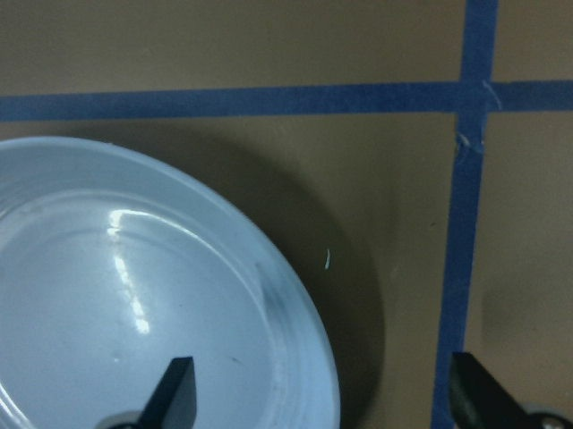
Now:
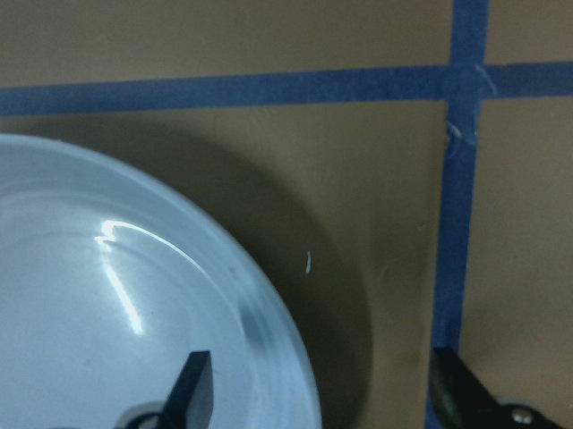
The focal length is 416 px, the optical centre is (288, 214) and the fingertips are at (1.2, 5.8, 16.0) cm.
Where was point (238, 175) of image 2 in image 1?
[266, 178]
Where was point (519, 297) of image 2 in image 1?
[520, 292]
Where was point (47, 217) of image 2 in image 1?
[86, 215]
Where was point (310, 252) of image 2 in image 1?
[329, 249]
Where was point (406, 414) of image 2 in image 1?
[415, 402]
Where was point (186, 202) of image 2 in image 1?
[224, 201]
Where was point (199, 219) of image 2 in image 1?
[235, 216]
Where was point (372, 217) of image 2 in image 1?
[387, 217]
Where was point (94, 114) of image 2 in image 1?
[135, 120]
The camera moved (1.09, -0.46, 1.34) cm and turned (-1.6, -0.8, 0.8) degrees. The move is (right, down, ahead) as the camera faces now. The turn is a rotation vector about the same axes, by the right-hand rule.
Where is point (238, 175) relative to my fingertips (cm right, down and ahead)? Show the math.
Same point in image 1: (266, 178)
Lens distortion: small
Without the rotation = (266, 178) rotated by (1.6, 0.8, -0.8) degrees = (271, 167)
Shift in x = 271 - 238 = 33 px
Pixels from centre = 271 - 288 = -17 px
Depth = (focal length * move right - pixels from centre * move ahead) / shift = (416 * 1.09 - (-17) * 1.34) / 33 = (453.44 - (-22.78)) / 33 = 476.22 / 33 = 14.4 cm
Right of the camera = (x - centre x) * depth / focal length = (238 - 288) * 14.4 / 416 = -1.7 cm
Down from the camera = (y - centre y) * depth / focal length = (175 - 214) * 14.4 / 416 = -1.4 cm
From the fingertips = (right, down, depth) - fingertips = (-1.7, -1.4, 14.4) - (1.2, 5.8, 16.0) = (-2.9, -7.2, -1.6) cm
Would the fingertips close on that exact spot? no
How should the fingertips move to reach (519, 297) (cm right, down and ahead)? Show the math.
Same point in image 1: (520, 292)
Lens distortion: small
Without the rotation = (520, 292) rotated by (1.6, 0.8, -0.8) degrees = (528, 277)
Shift in y = 277 - 297 = -20 px
Pixels from centre = 277 - 214 = 63 px
Depth = (focal length * move down - pixels from centre * move ahead) / shift = (416 * (-0.46) - 63 * 1.34) / (-20) = (-191.36 - 84.42) / (-20) = -275.78 / (-20) = 13.8 cm
Right of the camera = (x - centre x) * depth / focal length = (519 - 288) * 13.8 / 416 = 7.7 cm
Down from the camera = (y - centre y) * depth / focal length = (297 - 214) * 13.8 / 416 = 2.8 cm
From the fingertips = (right, down, depth) - fingertips = (7.7, 2.8, 13.8) - (1.2, 5.8, 16.0) = (6.5, -3.0, -2.2) cm
Would the fingertips close on that exact spot? no
